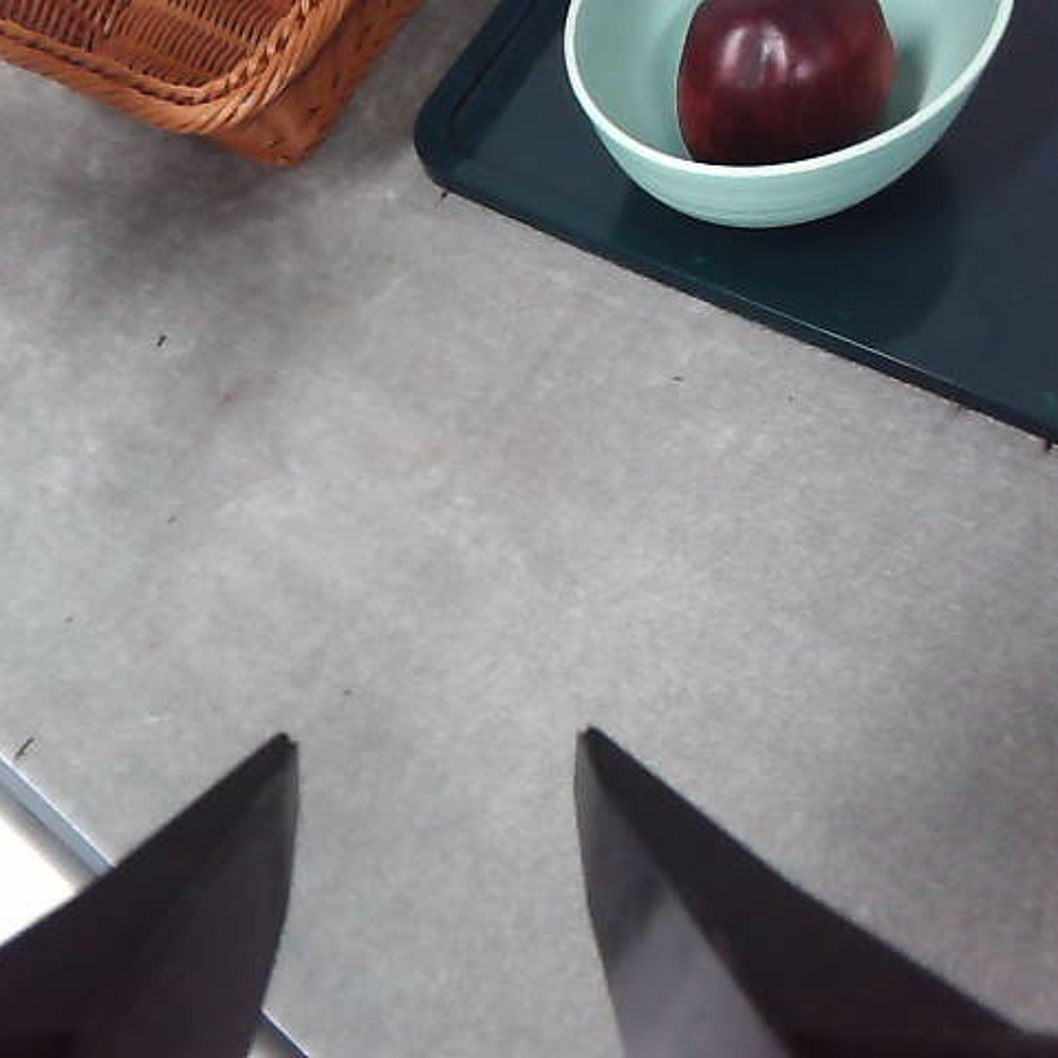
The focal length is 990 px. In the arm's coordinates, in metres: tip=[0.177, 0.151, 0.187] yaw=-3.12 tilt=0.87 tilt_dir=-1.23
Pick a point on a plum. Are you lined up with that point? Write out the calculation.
Plum: pixel (783, 73)
Spot straight below the gripper: (646, 891)
Gap right in the picture ≈ 0.065 m
Gap up in the picture ≈ 0.206 m
Picture right, in the arm's axes = (cos(yaw), sin(yaw)) = (cos(-3.12), sin(-3.12)) = (-1.000, -0.022)
Picture up, in the arm's axes = (-sin(yaw), cos(yaw)) = (0.022, -1.000)
Move = gap right × picture right + gap up × picture up = 0.065 × (-1.000, -0.022) + 0.206 × (0.022, -1.000) = (-0.060, -0.207) m
New position = tip + move = (0.177, 0.151) + (-0.060, -0.207) = (0.117, -0.056) m
Length of the move = √((-0.060)² + (-0.207)²) = 0.216 m
Lined up (within 0.02 m)? 0.216 ≥ 0.02, so no
